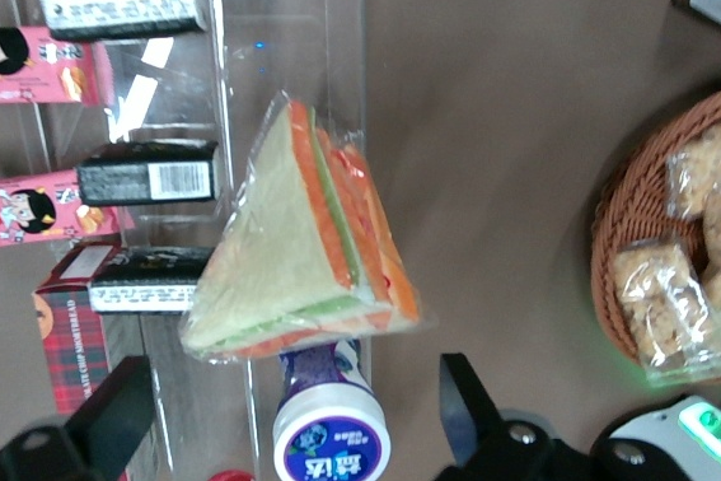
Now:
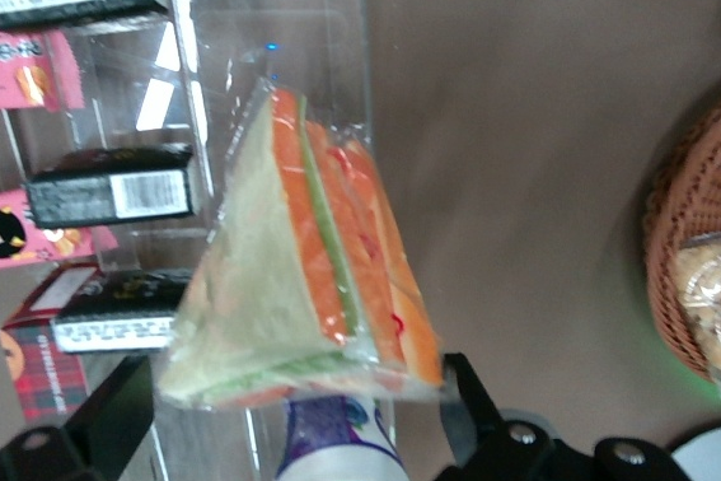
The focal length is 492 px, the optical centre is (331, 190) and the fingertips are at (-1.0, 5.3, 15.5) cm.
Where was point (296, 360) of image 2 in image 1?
[313, 305]
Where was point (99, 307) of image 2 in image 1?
[129, 274]
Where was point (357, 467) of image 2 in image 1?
[345, 398]
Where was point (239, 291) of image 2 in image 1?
[264, 255]
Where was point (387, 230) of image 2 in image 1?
[377, 215]
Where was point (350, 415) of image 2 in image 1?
[338, 364]
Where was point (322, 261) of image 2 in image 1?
[334, 234]
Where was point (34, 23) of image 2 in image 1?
[97, 37]
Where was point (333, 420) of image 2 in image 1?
[325, 366]
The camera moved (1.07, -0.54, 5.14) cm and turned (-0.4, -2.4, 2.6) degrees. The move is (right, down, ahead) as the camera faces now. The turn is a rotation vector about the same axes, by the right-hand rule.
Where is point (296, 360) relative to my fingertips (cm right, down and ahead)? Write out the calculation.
In image 1: (313, 305)
Lens distortion: small
Corrected for the turn = (313, 305) rotated by (0.4, 2.4, -2.6) degrees = (339, 302)
Disparity in y = 302 − 360 = -58 px
Pixels from centre = 302 − 190 = 112 px
Depth = (focal length × move down − pixels from centre × move ahead) ÷ disparity = (492 × (-0.54) − 112 × 5.14) ÷ (-58) = (-265.68 − 575.68) ÷ (-58) = -841.36 ÷ (-58) = 14.5 cm
Right of the camera = (x − centre x) × depth ÷ focal length = (296 − 331) × 14.5 ÷ 492 = -1.0 cm
Down from the camera = (y − centre y) × depth ÷ focal length = (360 − 190) × 14.5 ÷ 492 = 5.0 cm
Offset = (right, down, depth) − fingertips = (-1.0, 5.0, 14.5) − (-1.0, 5.3, 15.5) = (0.0, -0.3, -1.0) cm
Is that point where the fingertips would close? yes
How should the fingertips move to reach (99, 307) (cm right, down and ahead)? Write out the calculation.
In image 1: (129, 274)
Lens distortion: small
Corrected for the turn = (129, 274) rotated by (0.4, 2.4, -2.6) degrees = (157, 278)
Disparity in x = 157 − 99 = 58 px
Pixels from centre = 157 − 331 = -174 px
Depth = (focal length × move right − pixels from centre × move ahead) ÷ disparity = (492 × 1.07 − (-174) × 5.14) ÷ 58 = (526.44 − (-894.36)) ÷ 58 = 1420.8 ÷ 58 = 24.5 cm
Right of the camera = (x − centre x) × depth ÷ focal length = (99 − 331) × 24.5 ÷ 492 = -11.6 cm
Down from the camera = (y − centre y) × depth ÷ focal length = (307 − 190) × 24.5 ÷ 492 = 5.8 cm
Offset = (right, down, depth) − fingertips = (-11.6, 5.8, 24.5) − (-1.0, 5.3, 15.5) = (-10.6, 0.5, 9.0) cm
Is that point where the fingertips would close? no
